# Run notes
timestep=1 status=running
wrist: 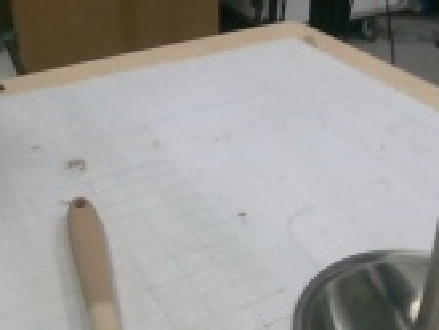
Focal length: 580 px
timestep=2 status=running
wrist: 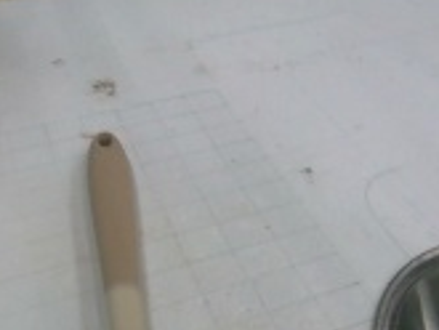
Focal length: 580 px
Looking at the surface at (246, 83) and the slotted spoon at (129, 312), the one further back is the surface at (246, 83).
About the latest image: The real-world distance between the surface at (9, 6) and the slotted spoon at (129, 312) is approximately thirty-six centimetres.
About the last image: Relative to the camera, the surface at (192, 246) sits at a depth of twenty-nine centimetres.
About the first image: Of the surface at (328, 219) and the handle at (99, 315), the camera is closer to the handle at (99, 315).
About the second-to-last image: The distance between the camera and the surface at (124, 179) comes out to forty-seven centimetres.
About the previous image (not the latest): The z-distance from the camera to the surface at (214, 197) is forty-five centimetres.
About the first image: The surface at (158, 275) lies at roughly thirty-seven centimetres from the camera.
